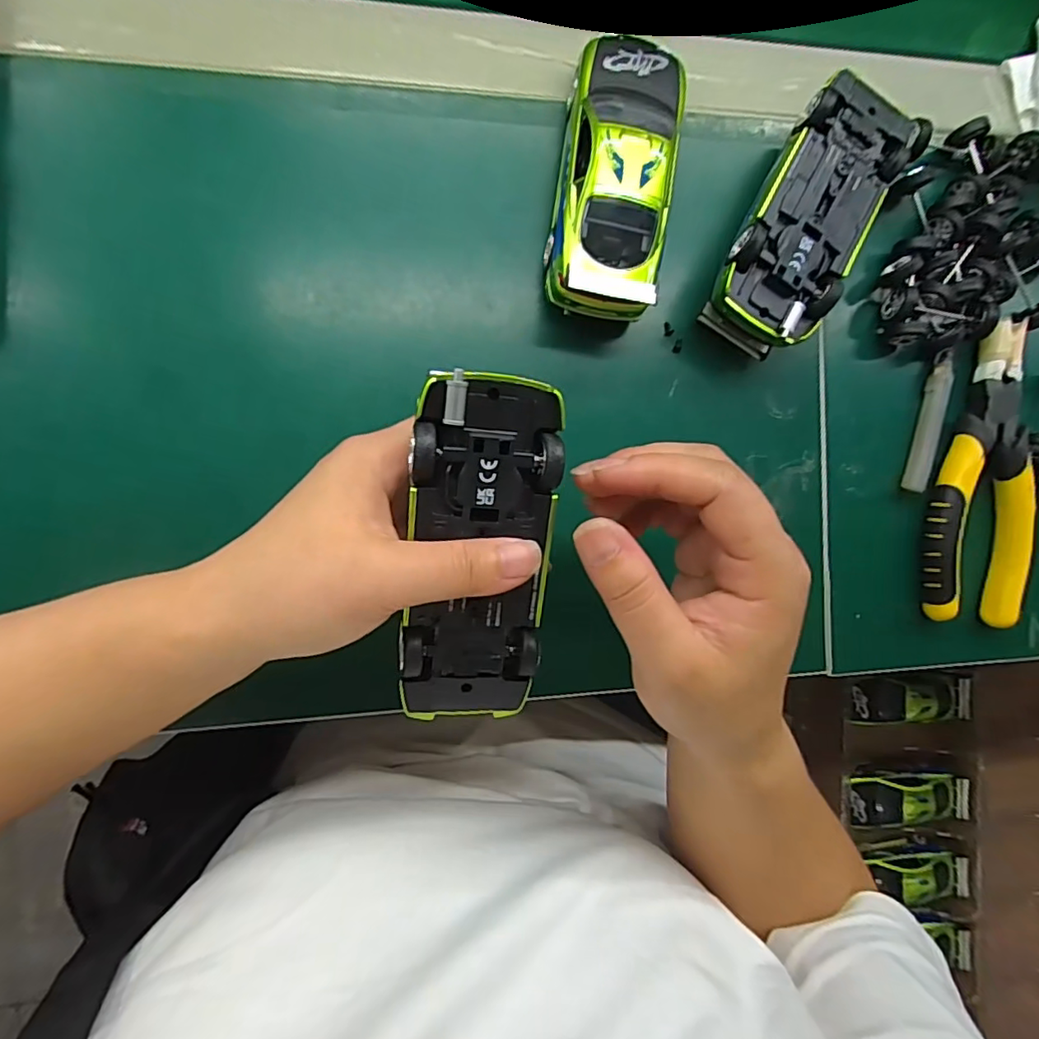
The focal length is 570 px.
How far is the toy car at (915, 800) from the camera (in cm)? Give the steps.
Opposite edges: (846, 799), (970, 799)
True size: about 12.2 cm
Size in pixels = 970 - 846 = 124 px
Distance = focal length * true size / size in pixels = 570 * 12.2 / 124 = 56.1 cm
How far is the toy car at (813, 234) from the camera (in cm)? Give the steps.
Opposite edges: (883, 98), (740, 349)
True size: about 14.4 cm
Size in pixels = sqrt((883 - 740)^2 + (349 - 98)^2) = 289 px
Distance = focal length * true size / size in pixels = 570 * 14.4 / 289 = 28.4 cm
